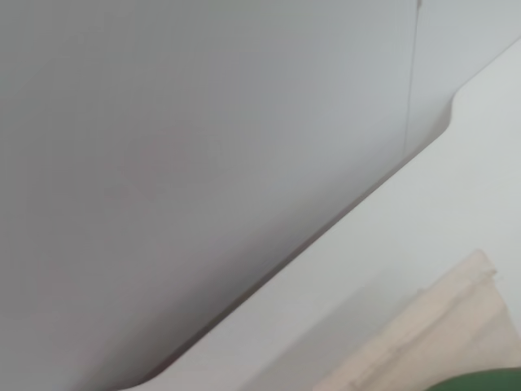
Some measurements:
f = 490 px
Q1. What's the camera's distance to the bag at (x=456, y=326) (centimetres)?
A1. 25.1 centimeters.

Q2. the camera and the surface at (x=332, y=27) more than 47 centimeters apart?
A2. No.

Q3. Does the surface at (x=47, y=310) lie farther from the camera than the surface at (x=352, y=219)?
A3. No.

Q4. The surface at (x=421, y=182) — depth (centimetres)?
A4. 38.7 centimeters.

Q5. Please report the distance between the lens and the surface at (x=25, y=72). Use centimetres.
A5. 18.9 centimeters.

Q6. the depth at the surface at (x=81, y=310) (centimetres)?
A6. 28.0 centimeters.

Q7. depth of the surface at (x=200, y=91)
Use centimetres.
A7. 25.2 centimeters.

